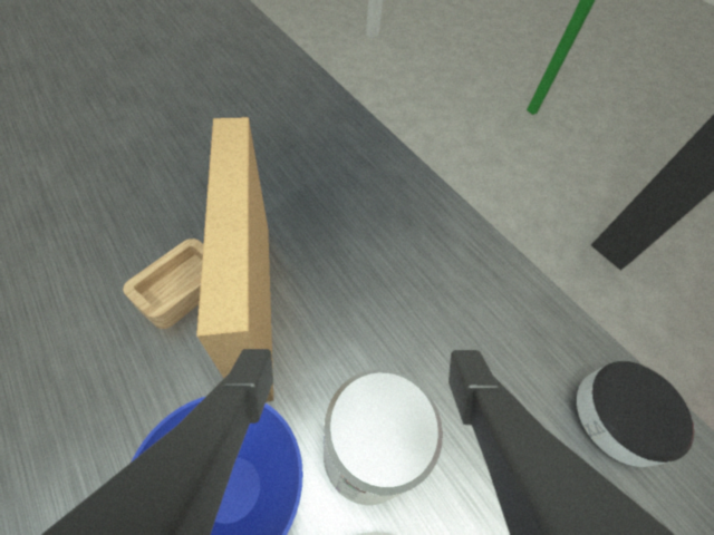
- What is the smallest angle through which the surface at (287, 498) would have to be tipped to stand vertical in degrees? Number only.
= 27
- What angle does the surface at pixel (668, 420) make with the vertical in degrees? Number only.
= 90
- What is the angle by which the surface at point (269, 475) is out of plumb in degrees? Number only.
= 37
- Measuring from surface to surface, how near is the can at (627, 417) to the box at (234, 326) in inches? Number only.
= 11
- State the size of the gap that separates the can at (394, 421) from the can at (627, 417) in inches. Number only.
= 6
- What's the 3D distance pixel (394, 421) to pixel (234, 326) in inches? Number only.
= 4
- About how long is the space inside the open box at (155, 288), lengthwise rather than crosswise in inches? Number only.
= 3
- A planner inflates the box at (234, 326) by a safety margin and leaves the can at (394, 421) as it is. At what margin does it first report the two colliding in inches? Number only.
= 2
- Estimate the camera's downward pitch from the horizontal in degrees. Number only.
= 56
